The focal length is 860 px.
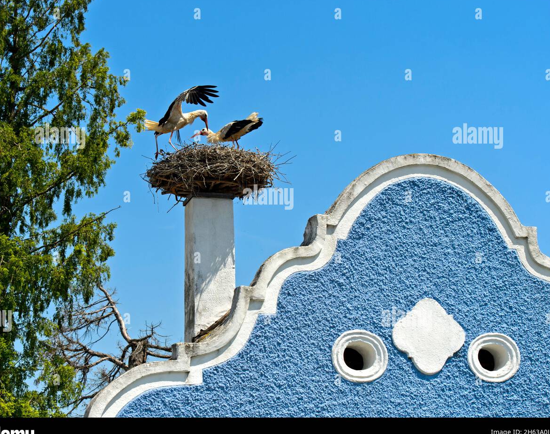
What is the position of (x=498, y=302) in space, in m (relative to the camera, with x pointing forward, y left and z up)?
(10.32, -2.67, -1.02)

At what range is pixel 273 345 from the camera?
939 centimetres

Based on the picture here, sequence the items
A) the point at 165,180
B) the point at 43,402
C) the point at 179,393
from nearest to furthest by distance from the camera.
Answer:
the point at 179,393
the point at 165,180
the point at 43,402

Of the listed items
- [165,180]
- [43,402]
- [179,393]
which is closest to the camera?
[179,393]

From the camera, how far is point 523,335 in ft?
33.7

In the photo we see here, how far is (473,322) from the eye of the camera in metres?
10.1

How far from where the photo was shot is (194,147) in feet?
42.2

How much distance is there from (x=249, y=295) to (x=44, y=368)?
8.68 meters

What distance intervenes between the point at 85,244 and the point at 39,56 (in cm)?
454

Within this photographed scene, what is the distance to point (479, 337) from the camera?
10.1m

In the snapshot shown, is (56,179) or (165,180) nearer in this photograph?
(165,180)

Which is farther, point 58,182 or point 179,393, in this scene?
point 58,182

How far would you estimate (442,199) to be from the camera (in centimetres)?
1042

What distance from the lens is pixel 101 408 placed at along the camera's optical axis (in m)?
8.76

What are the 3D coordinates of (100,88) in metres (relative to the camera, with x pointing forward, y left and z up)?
(19.10, 3.88, 2.85)

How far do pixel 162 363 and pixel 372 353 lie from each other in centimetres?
240

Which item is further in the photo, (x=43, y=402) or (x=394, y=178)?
(x=43, y=402)

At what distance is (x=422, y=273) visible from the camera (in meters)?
10.1

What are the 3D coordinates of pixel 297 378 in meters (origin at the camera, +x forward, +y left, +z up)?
(9.36, -0.25, -1.76)

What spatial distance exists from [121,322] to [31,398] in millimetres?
2243

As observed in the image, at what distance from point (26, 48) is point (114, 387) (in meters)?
12.1

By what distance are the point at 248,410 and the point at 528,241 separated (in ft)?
13.4

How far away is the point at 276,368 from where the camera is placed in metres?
9.32
